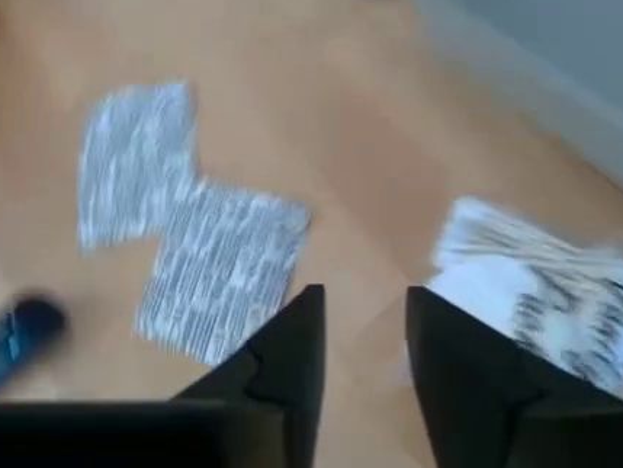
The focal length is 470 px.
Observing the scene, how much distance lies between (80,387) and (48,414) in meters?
0.26

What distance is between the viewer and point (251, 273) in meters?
0.24

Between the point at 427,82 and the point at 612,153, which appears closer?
the point at 612,153

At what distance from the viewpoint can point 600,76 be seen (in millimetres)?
207

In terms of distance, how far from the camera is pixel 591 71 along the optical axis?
208mm

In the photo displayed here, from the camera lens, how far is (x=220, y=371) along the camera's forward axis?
6.6 cm

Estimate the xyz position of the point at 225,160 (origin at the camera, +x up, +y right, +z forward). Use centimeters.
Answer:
(4.1, -4.8, 26.5)

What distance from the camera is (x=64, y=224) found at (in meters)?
0.29

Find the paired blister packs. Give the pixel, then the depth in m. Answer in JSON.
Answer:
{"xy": [190, 243], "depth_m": 0.260}

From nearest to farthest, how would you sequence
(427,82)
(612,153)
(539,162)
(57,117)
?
1. (612,153)
2. (539,162)
3. (427,82)
4. (57,117)

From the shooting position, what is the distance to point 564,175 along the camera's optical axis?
20.6 cm

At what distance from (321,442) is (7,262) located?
0.747ft

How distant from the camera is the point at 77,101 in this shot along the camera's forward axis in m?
0.31

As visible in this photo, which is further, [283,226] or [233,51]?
[233,51]

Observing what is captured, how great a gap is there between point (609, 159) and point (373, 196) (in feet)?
0.33

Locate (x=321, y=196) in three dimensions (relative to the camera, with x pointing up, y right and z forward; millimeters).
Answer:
(19, 5, 242)

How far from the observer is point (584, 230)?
7.81 inches

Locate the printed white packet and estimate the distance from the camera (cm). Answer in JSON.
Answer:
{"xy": [539, 294], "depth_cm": 18.7}

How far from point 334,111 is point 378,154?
36mm
